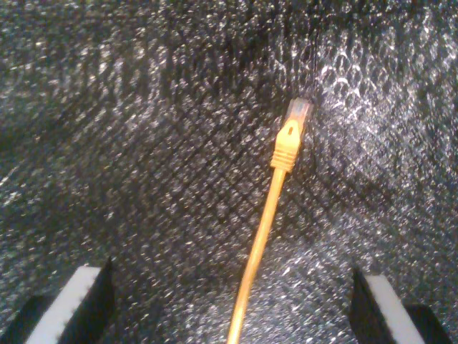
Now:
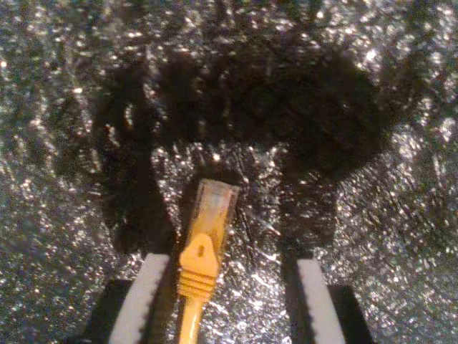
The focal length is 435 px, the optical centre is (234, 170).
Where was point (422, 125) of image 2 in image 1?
[419, 75]
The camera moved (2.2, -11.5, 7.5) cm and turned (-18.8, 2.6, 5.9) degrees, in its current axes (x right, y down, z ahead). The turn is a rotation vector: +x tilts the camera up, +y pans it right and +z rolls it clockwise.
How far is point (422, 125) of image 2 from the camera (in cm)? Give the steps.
Match in image 1: (419, 75)
Lens distortion: small
Without the rotation = (419, 75) rotated by (18.8, -2.6, -5.9) degrees = (401, -110)
Parallax in y = -110 - 125 = -235 px
Pixels from centre = -110 - 170 = -280 px
Depth = (focal length * move down - pixels from centre * move ahead) / parallax = (435 * (-11.5) - (-280) * 7.5) / (-235) = (-5002.5 - (-2100)) / (-235) = -2902.5 / (-235) = 12.4 cm
